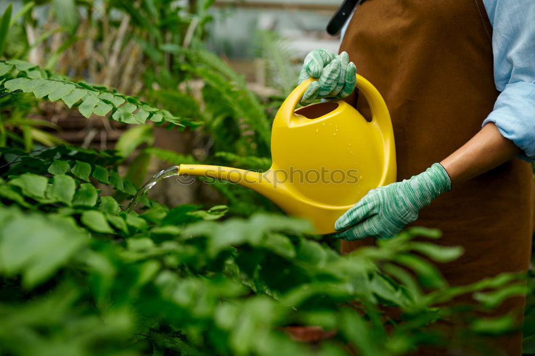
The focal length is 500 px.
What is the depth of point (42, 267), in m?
0.425
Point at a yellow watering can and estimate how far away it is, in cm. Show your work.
Position in the image: (320, 158)
Endpoints: (178, 174), (392, 132)
Size in the image = √((392 − 178)² + (174 − 132)²) = 218 px
Physical size ≈ 35.9 cm
Depth = focal length × physical size ÷ size in the image = 500 × 35.9 ÷ 218 = 82.3 cm
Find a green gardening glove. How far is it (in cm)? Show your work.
Position in the image: (392, 206)
Endpoints: (335, 237), (448, 176)
Size in the image = √((448 − 335)² + (237 − 176)²) = 128 px
Physical size ≈ 21.0 cm
Depth = focal length × physical size ÷ size in the image = 500 × 21.0 ÷ 128 = 82.0 cm
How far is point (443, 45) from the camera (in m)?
0.887
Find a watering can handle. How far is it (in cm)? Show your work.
Position in the image: (375, 121)
Endpoints: (298, 85), (395, 146)
Size in the image = √((395 − 298)² + (146 − 85)²) = 115 px
Physical size ≈ 20.1 cm
Depth = focal length × physical size ÷ size in the image = 500 × 20.1 ÷ 115 = 87.4 cm
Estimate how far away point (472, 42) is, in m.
0.869
